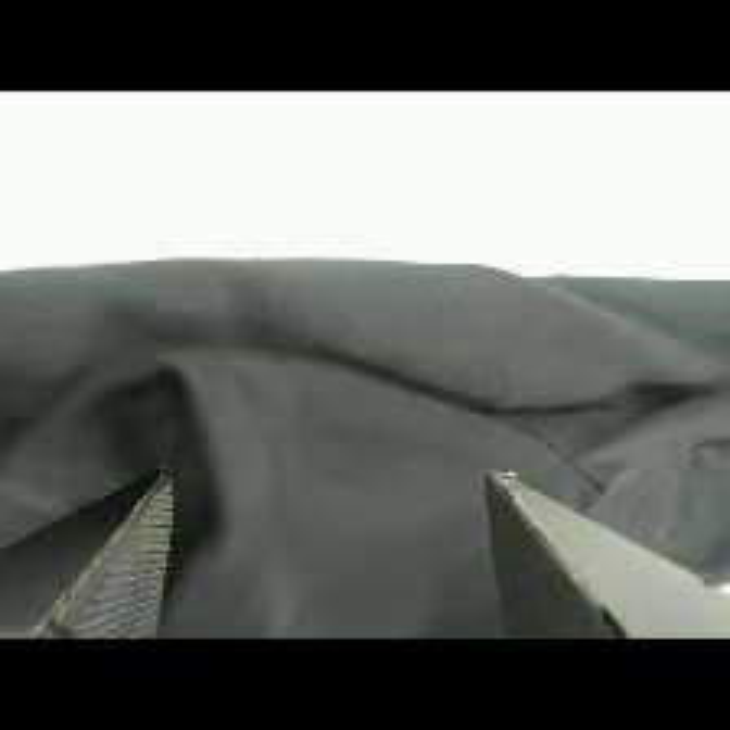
Q1. Work out how much farther the surface at [614, 177] lies from the camera than the surface at [30, 187] does. Answer in millimetres.
A1. It's 112 mm farther away.

Q2. Say the depth of the surface at [21, 216]. Answer in millimetres.
A2. It's about 177 mm away.

Q3. Let me know whether the surface at [206, 141] is farther from the camera than 100 mm. (yes/no)
A3. Yes.

